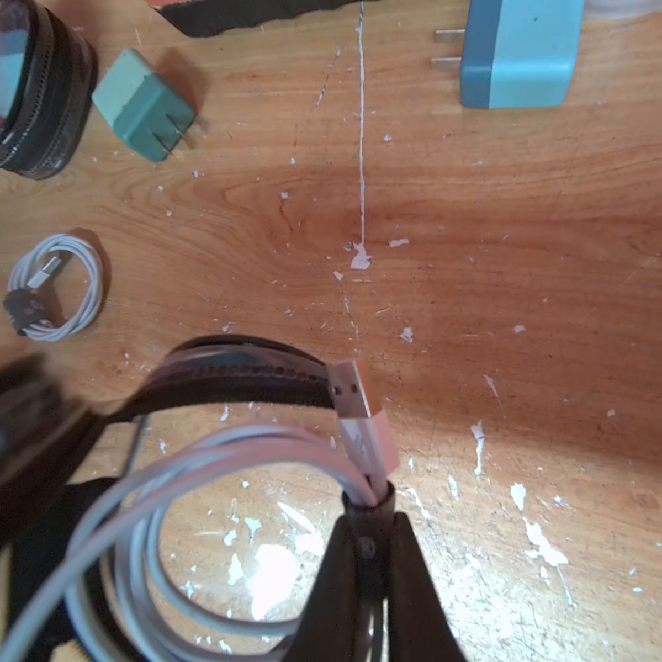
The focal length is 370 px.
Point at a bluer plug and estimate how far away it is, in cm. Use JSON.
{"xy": [520, 56], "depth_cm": 15.1}
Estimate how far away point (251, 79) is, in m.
0.221
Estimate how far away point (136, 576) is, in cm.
8.2
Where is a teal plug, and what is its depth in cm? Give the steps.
Pixel: (141, 106)
Endpoints: (115, 133), (166, 82)
Size in the image = √((166 - 115)² + (133 - 82)²) = 72 px
True size ≈ 4.0 cm
Depth = focal length × true size / size in the image = 370 × 4.0 / 72 = 20.6 cm
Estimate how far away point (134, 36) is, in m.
0.253
